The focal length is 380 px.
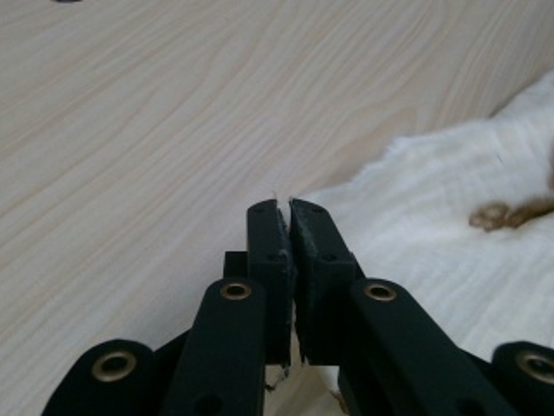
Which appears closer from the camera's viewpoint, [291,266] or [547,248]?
[291,266]

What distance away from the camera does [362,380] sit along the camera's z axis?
6.9 centimetres

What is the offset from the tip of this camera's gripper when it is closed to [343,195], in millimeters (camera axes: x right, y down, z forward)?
(31, -13, 81)

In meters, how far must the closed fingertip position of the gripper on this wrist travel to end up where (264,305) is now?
0.045

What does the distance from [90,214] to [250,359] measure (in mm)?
153

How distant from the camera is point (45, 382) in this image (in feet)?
0.452

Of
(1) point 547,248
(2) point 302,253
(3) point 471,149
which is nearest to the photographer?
(2) point 302,253

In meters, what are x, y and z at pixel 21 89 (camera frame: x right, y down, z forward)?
(-0.160, -0.074, 0.221)

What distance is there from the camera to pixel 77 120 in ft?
0.692

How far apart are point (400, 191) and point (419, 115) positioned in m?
0.066

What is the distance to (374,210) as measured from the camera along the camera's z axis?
19.1 cm

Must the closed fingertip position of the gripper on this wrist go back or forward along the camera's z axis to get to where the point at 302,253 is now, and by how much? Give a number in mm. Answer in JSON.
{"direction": "back", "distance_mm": 23}

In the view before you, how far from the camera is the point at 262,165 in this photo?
0.205 m

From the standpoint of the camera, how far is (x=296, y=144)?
0.215m

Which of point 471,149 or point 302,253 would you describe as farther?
point 471,149

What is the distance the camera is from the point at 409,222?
190 millimetres

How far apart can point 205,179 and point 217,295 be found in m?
0.131

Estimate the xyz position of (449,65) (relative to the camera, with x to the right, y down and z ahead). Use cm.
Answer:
(11.8, -9.9, 26.6)

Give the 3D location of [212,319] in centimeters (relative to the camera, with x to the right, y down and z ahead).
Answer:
(-1.1, 1.9, 6.4)

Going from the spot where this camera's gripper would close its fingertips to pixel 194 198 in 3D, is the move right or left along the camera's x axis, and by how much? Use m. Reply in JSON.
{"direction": "left", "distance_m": 0.044}

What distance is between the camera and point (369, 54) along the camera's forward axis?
266mm

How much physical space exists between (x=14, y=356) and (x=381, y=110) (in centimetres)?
22.8

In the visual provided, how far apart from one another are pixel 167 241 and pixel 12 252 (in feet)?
0.233

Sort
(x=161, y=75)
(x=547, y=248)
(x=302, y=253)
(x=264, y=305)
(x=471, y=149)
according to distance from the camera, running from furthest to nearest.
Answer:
(x=161, y=75) > (x=471, y=149) > (x=547, y=248) > (x=302, y=253) > (x=264, y=305)

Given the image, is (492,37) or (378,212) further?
(492,37)

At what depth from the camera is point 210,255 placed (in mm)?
173

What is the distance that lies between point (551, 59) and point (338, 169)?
0.194 m
